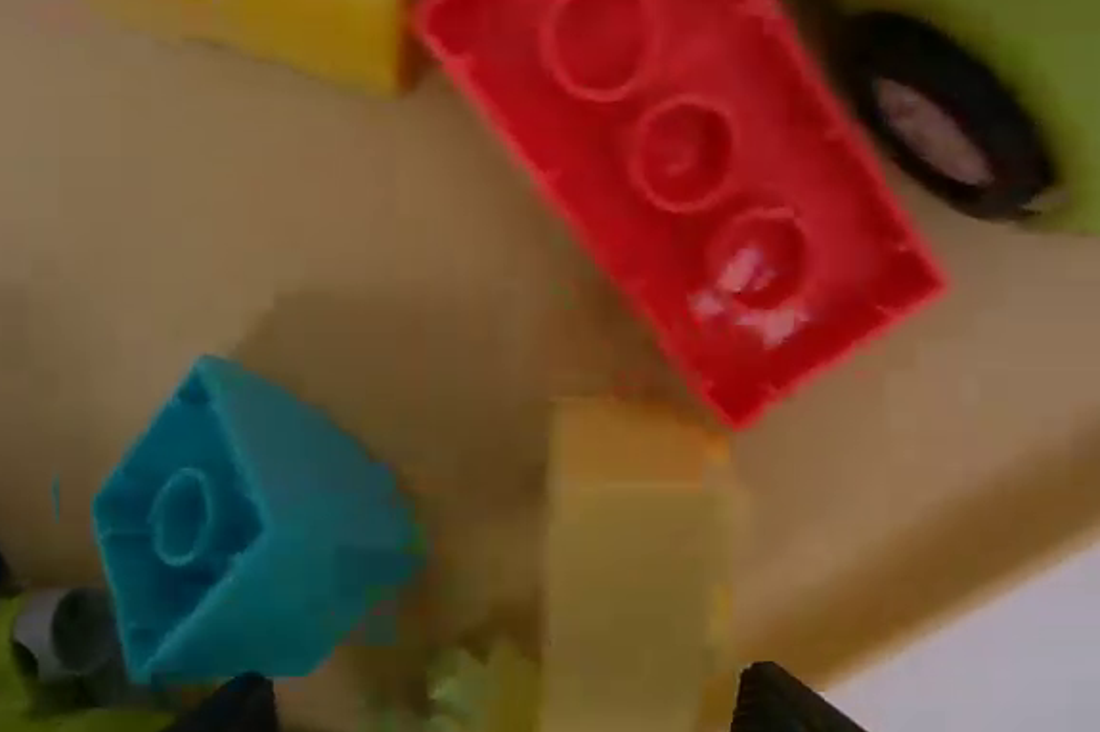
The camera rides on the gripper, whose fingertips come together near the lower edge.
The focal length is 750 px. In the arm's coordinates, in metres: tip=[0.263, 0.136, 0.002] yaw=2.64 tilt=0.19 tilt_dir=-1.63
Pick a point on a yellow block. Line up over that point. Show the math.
Yellow block: at (632, 593)
Spot straight below the gripper: (521, 597)
Offset right in the picture ≈ 0.015 m
Offset up in the picture ≈ 0.017 m
Picture right, in the arm's axes = (cos(yaw), sin(yaw)) = (cos(2.64), sin(2.64)) = (-0.877, 0.481)
Picture up, in the arm's axes = (-sin(yaw), cos(yaw)) = (-0.481, -0.877)
Move = offset right × picture right + offset up × picture up = 0.015 × (-0.877, 0.481) + 0.017 × (-0.481, -0.877) = (-0.021, -0.008) m
New position = tip + move = (0.263, 0.136) + (-0.021, -0.008) = (0.242, 0.128) m
Distance to move = √((-0.021)² + (-0.008)²) = 0.022 m
Lined up before the move (within 0.02 m)? 0.022 ≥ 0.02, so no
